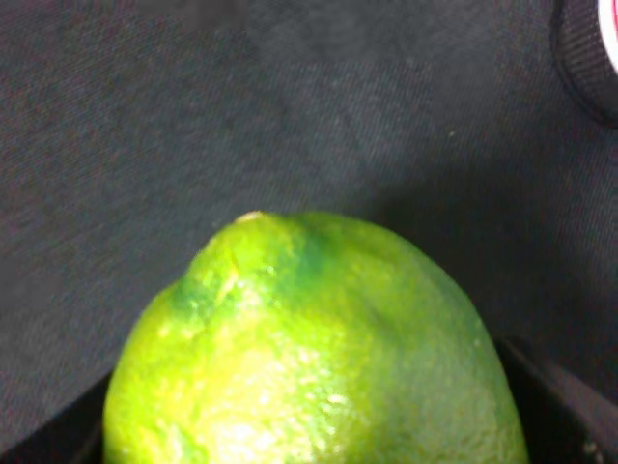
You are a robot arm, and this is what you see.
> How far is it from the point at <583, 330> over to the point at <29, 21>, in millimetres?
243 millimetres
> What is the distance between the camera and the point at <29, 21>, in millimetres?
212 millimetres
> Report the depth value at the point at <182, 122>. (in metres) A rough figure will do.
0.22 metres
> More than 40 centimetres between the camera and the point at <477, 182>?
Nope
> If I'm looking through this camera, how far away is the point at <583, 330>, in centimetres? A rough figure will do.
24 centimetres
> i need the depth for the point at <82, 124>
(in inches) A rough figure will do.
8 inches
